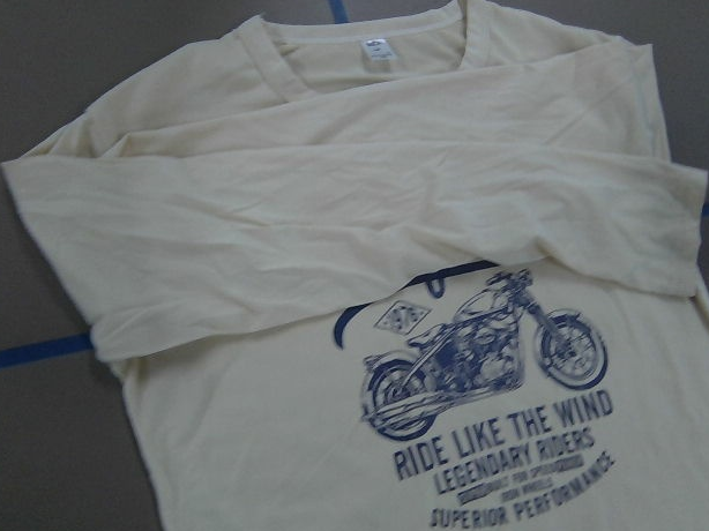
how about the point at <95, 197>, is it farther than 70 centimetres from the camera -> No.
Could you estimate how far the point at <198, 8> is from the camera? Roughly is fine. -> 38 centimetres.
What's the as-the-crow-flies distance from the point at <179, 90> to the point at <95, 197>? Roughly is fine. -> 9 centimetres.
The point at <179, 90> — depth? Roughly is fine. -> 36 centimetres.
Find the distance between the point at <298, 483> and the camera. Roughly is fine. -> 31 centimetres.
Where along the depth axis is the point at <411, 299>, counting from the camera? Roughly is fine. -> 35 centimetres.
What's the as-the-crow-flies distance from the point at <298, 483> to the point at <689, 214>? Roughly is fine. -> 35 centimetres.
